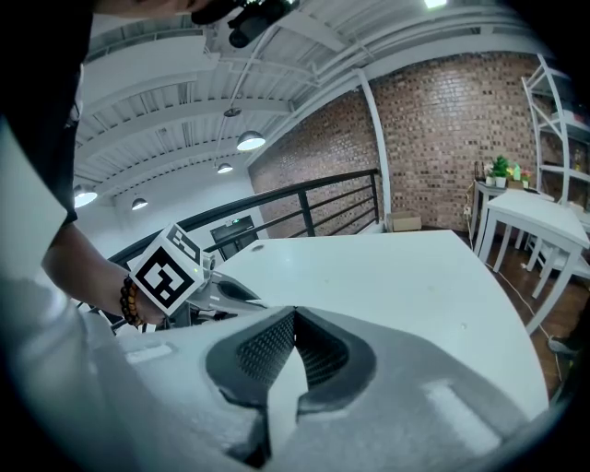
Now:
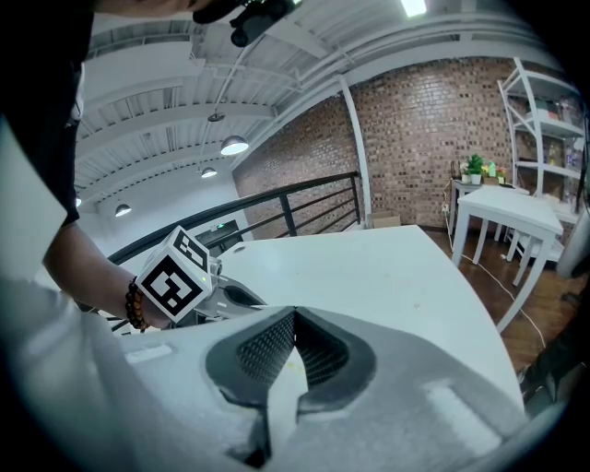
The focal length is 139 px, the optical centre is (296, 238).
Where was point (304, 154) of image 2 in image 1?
[322, 150]
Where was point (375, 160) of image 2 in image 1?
[396, 158]
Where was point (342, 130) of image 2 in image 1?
[361, 125]
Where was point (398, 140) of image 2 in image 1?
[420, 137]
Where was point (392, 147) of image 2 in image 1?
[414, 144]
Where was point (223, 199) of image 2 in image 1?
[239, 195]
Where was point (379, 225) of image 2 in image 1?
[399, 225]
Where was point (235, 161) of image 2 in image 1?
[251, 157]
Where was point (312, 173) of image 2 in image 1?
[330, 170]
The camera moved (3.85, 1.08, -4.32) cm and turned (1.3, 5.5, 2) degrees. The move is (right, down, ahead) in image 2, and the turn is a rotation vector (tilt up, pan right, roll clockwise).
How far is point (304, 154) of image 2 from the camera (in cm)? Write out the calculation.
Same point in image 1: (322, 150)
Lens distortion: too large to triangulate
Depth ≈ 263.5 cm
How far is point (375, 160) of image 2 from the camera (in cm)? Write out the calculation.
Same point in image 1: (396, 158)
Lens distortion: too large to triangulate
Depth ≈ 178.5 cm
